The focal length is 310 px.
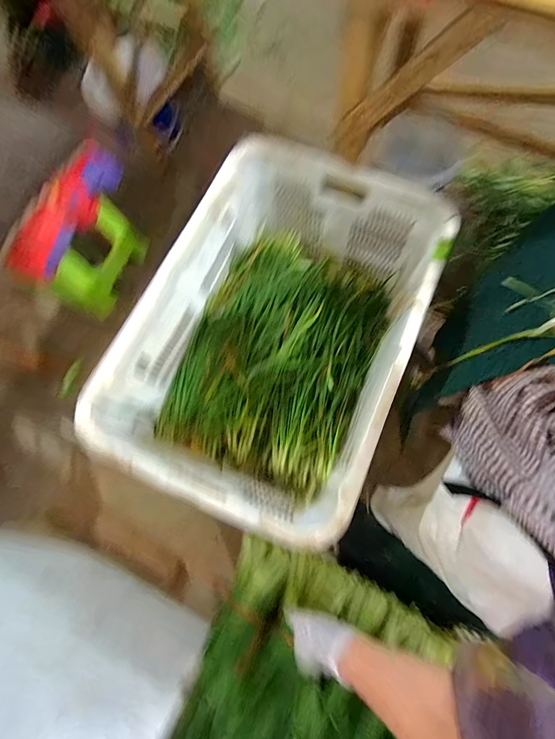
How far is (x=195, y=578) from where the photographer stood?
757 mm

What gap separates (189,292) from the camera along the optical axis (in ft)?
2.399

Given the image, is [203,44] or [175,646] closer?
[175,646]

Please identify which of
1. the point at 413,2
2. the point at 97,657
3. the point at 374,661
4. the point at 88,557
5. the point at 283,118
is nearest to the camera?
the point at 374,661

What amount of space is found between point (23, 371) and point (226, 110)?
3.517ft

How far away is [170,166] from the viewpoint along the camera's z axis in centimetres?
122.0

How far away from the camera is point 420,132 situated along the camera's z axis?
99.4 cm

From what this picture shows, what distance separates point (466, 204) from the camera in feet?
3.464

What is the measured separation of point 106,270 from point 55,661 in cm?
87.5

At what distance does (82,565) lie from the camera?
0.713 meters

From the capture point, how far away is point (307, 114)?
1.379 metres

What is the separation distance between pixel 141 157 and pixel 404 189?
0.984 metres

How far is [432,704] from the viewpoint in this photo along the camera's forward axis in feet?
0.974

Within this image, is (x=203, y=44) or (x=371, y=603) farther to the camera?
(x=203, y=44)

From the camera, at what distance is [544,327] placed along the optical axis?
1.303 feet

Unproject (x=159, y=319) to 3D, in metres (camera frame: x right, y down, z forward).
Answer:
(-0.254, -0.105, 0.713)

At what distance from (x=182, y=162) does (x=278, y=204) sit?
0.674 m

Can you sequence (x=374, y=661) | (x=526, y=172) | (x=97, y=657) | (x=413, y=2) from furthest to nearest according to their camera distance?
(x=526, y=172) → (x=97, y=657) → (x=413, y=2) → (x=374, y=661)

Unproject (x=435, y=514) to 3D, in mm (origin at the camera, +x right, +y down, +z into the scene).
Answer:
(245, 225, 459)

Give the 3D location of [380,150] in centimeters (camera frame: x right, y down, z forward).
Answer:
(37.7, -78.7, 114.8)

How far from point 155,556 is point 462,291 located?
43.11 inches

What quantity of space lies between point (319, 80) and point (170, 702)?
6.554 ft

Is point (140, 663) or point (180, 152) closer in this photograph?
point (140, 663)
